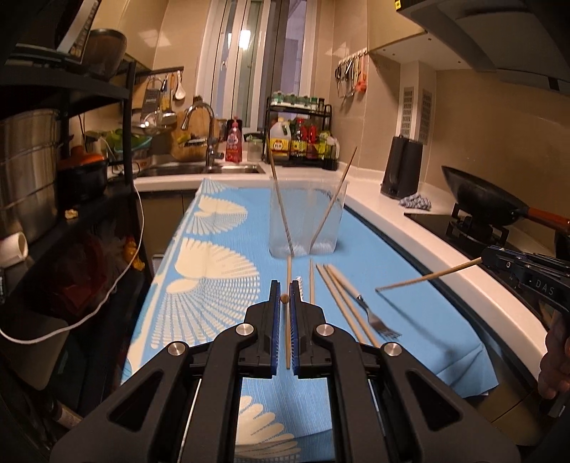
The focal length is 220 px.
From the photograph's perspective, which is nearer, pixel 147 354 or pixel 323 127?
pixel 147 354

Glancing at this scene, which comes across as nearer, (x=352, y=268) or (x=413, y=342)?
(x=413, y=342)

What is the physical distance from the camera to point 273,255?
0.437m

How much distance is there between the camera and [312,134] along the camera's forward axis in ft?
4.100

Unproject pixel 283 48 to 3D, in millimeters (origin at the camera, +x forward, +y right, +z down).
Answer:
(1144, -18, -1296)

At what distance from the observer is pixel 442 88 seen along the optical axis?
2.410ft

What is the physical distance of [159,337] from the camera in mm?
216

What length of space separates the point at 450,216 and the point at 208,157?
1.229 meters

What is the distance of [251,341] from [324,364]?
28 millimetres

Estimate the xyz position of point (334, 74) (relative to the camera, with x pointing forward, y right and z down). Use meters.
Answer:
(1.156, 0.323, -1.044)

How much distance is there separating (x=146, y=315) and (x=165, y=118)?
1.258 metres

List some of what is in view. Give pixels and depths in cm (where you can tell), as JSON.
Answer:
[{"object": "fork", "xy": [374, 317], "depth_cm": 29.4}, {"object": "blue patterned cloth", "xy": [228, 249], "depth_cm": 44.0}, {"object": "clear plastic container", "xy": [307, 221]}, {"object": "sink", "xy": [200, 169]}, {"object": "black shelf", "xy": [95, 215]}]

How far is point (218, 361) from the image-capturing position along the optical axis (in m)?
0.060

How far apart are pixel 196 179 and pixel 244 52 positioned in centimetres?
108.8

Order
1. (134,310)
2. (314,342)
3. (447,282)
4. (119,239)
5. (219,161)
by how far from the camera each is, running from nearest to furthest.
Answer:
(314,342), (447,282), (134,310), (119,239), (219,161)

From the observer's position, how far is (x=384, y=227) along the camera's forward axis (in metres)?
0.547

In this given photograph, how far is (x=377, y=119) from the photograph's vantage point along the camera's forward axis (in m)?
0.951

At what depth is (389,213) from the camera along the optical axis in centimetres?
59.5
